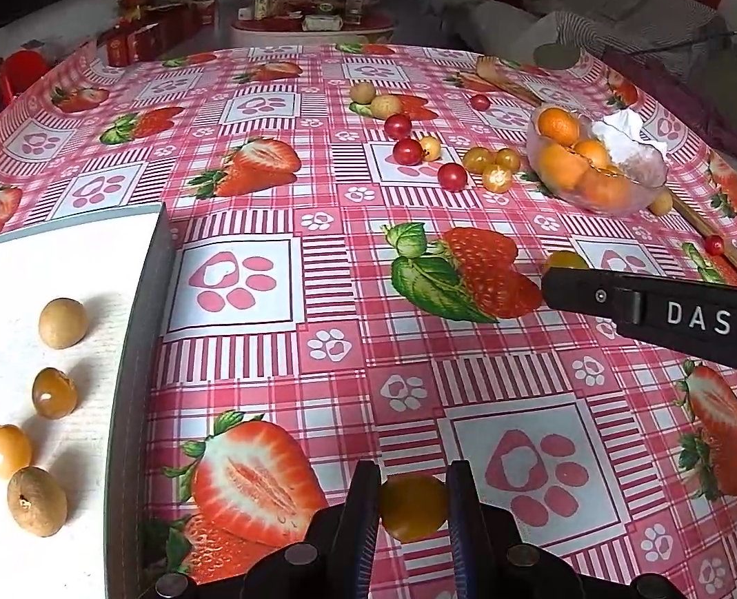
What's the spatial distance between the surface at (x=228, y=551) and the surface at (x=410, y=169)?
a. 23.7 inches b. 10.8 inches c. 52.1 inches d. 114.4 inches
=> b
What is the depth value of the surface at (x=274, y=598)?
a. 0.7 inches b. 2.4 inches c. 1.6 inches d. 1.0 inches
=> b
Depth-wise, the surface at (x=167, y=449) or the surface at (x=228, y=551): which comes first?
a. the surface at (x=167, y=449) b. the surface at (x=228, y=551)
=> b
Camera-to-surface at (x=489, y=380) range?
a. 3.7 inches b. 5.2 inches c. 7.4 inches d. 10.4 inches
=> c
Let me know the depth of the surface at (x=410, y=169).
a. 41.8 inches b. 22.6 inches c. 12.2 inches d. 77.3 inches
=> c
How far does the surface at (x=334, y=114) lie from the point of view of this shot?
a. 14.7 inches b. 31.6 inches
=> a
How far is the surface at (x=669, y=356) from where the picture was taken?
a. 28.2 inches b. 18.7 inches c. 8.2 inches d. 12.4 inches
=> c
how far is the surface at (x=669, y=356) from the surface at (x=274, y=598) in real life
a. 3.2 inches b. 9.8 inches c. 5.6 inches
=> b
